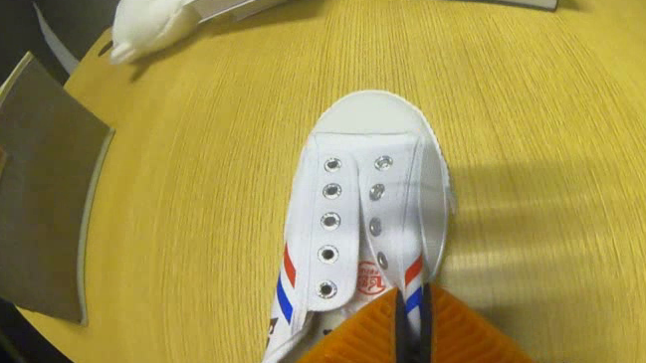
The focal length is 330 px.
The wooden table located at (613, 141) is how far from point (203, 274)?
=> approx. 32.3 centimetres
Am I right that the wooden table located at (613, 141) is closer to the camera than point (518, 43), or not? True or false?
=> true
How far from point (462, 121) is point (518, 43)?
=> approx. 11.7 centimetres
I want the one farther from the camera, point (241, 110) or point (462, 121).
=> point (241, 110)
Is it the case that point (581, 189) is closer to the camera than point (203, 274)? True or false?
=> true
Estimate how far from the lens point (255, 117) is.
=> approx. 27.8 centimetres
